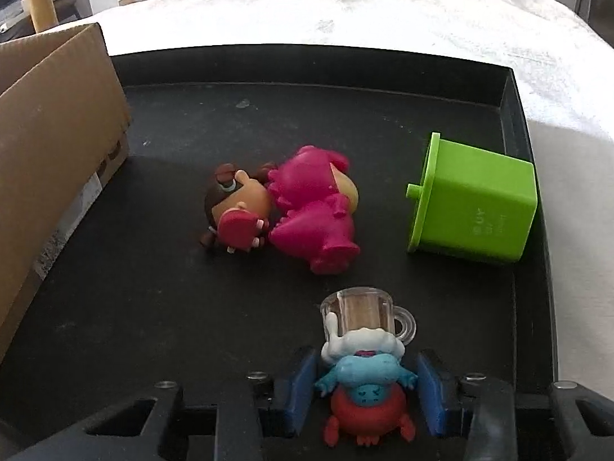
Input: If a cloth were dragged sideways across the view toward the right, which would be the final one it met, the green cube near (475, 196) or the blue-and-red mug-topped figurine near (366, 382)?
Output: the green cube
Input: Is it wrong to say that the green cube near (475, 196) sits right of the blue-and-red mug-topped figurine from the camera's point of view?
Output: no
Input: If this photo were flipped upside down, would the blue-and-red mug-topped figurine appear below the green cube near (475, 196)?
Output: no
